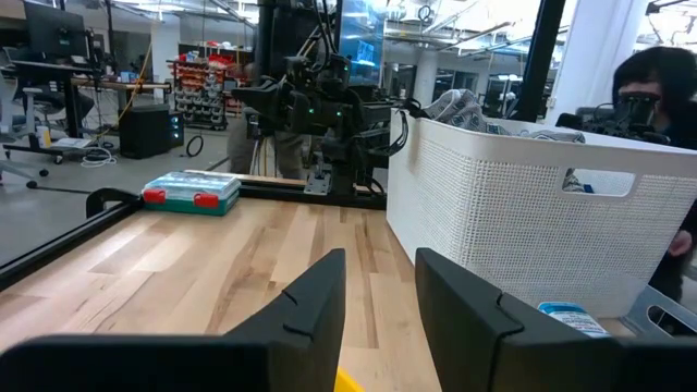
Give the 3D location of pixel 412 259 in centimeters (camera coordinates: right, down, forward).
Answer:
(9.1, 9.0, 53.0)

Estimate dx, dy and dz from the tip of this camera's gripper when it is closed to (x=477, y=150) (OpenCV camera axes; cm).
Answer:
(11.3, -6.7, 23.6)

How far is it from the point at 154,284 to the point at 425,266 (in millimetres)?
416

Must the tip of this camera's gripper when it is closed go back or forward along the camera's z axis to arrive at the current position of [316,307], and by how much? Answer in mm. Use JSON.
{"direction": "back", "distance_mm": 42}

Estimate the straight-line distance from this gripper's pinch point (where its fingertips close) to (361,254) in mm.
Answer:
444

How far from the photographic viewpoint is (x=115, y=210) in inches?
22.48

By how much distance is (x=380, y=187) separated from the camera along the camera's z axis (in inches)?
31.64

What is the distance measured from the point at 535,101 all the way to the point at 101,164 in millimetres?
4433

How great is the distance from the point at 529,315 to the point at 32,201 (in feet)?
12.36

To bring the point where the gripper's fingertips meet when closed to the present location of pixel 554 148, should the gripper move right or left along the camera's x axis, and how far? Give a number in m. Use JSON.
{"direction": "right", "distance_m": 0.188}

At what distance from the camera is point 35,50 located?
11.173 ft

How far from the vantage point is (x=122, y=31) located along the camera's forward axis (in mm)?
4813

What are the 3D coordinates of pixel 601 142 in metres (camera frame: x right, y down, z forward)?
(0.352, -0.081, 0.492)

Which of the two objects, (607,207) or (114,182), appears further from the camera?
(114,182)

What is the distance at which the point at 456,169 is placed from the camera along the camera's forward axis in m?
0.38

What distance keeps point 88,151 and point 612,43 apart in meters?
5.59

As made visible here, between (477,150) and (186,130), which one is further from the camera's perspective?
(186,130)

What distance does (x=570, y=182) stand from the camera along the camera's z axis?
0.38m

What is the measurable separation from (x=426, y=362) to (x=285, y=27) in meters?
1.15

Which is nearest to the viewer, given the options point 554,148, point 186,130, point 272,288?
point 554,148

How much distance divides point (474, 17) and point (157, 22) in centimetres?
461.0

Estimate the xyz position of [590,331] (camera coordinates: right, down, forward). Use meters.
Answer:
(0.233, 0.129, 0.340)

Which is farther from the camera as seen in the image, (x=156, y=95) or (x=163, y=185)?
(x=156, y=95)

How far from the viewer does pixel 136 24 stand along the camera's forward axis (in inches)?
193.02

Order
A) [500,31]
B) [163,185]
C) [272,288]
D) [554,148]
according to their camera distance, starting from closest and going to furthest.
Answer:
[554,148] < [272,288] < [163,185] < [500,31]

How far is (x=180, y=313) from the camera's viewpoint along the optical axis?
371mm

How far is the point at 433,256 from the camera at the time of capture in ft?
0.33
